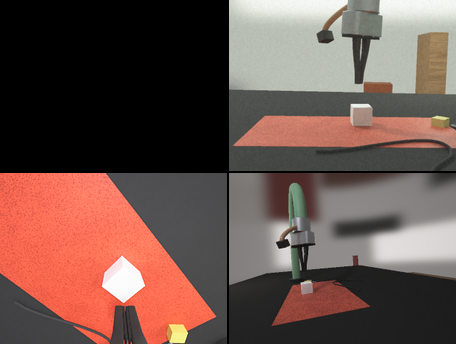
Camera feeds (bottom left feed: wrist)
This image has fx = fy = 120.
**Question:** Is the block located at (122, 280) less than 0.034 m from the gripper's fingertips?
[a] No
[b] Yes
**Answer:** [a] No

